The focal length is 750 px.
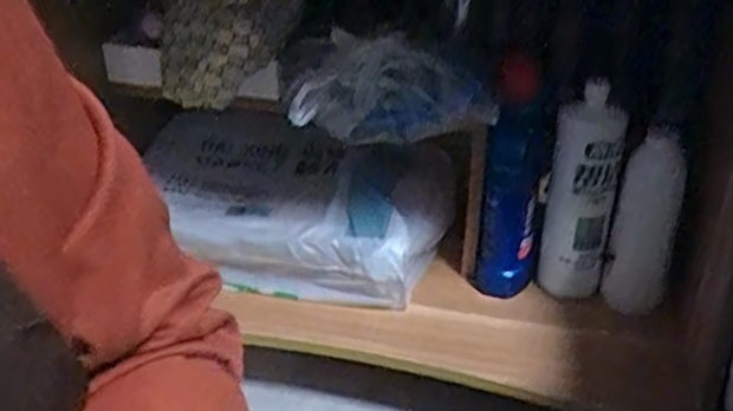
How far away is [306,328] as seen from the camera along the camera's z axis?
879 mm

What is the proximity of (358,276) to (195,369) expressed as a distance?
570 millimetres

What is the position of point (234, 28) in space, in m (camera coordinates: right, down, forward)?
(-0.140, -0.188, 0.794)

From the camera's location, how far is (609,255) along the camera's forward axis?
860 millimetres

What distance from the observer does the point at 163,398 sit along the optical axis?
0.944 feet

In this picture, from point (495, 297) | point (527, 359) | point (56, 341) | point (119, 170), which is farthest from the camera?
point (495, 297)

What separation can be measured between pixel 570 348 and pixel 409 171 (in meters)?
0.31

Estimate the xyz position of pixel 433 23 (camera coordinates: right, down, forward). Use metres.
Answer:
(0.074, -0.202, 0.827)

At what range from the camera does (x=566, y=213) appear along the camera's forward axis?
857 millimetres

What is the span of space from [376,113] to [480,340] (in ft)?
0.95

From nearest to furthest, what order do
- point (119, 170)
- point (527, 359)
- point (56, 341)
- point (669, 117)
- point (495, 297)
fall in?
point (56, 341), point (119, 170), point (669, 117), point (527, 359), point (495, 297)

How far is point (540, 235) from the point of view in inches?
35.63

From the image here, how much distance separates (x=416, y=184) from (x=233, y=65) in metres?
0.30

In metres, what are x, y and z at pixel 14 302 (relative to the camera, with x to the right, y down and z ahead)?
(-0.096, 0.027, 0.204)

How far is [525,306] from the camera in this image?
892mm

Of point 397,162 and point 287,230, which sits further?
point 397,162

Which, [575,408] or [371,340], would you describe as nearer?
[575,408]

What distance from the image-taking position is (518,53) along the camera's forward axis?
33.76 inches

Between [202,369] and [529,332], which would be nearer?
[202,369]

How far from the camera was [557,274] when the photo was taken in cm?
91.6

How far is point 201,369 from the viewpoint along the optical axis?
307 mm

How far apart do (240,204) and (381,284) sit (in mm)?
204

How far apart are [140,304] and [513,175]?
0.62 metres
